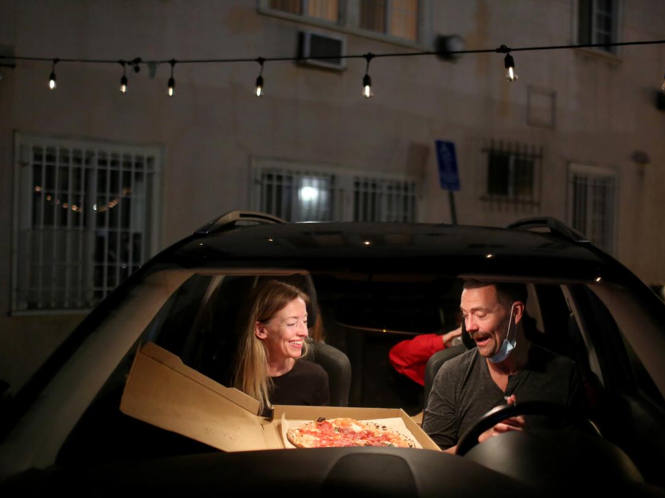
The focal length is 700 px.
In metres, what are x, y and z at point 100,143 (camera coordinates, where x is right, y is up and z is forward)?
(-2.42, 1.10, 7.36)

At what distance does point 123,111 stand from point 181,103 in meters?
0.67

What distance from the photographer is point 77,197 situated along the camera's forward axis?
7218 mm

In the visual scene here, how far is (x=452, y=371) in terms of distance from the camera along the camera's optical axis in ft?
7.78

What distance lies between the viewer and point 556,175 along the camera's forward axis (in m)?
11.1

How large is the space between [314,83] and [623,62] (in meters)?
6.43

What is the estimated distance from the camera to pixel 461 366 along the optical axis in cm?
237

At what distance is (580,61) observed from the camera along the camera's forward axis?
11.6m

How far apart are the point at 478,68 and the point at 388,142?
2.01m

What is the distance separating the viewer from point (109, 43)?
742 centimetres

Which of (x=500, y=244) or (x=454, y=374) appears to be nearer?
(x=500, y=244)

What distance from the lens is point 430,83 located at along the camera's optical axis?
9693 millimetres

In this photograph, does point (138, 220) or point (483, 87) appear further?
point (483, 87)

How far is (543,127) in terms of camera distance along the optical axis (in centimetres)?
1100

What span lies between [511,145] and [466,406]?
8874mm

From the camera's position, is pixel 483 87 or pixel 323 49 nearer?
pixel 323 49

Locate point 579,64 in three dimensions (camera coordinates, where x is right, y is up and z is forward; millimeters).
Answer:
(4100, 3070, 11537)

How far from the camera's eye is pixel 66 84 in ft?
23.6

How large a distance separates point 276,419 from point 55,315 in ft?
18.5

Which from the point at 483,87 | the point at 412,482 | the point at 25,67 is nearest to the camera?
the point at 412,482

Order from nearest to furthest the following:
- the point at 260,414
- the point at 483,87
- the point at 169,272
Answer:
1. the point at 169,272
2. the point at 260,414
3. the point at 483,87

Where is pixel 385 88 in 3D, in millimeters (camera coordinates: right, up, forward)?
(707, 2147, 9308)

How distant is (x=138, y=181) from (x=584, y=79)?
25.4 feet
